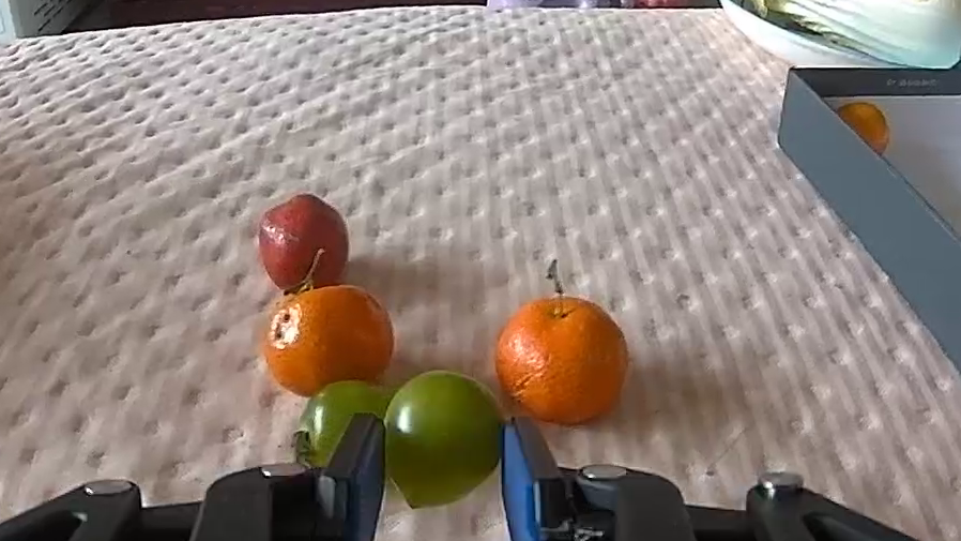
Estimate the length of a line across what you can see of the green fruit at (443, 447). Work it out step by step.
True size ≈ 2.7 cm
Edges: (443, 371), (443, 504)
Size in pixels = 504 - 371 = 133 px
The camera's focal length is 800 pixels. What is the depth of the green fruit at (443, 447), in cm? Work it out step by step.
Distance = focal length × true size / size in pixels = 800 × 2.7 / 133 = 16.2 cm
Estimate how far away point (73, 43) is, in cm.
50.8
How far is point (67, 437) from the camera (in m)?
0.230
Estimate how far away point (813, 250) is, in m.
0.306
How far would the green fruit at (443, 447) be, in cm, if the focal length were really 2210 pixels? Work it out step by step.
Distance = focal length × true size / size in pixels = 2210 × 2.7 / 133 = 44.9 cm
